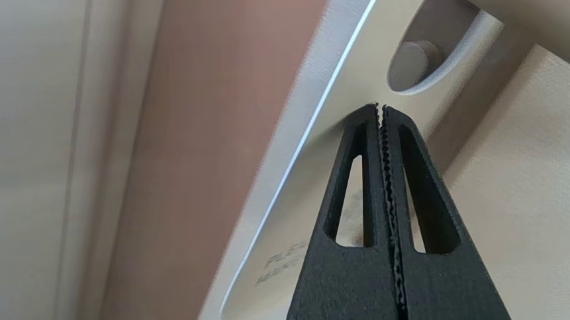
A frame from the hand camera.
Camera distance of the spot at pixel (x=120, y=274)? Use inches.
33.0 in.
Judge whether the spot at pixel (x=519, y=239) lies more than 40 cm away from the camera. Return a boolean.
False
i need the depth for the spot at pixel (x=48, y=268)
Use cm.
66.9 cm.
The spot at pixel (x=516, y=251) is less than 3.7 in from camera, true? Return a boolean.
False
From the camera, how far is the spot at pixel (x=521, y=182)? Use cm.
17.0 cm.
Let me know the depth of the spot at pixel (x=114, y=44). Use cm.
51.0 cm.
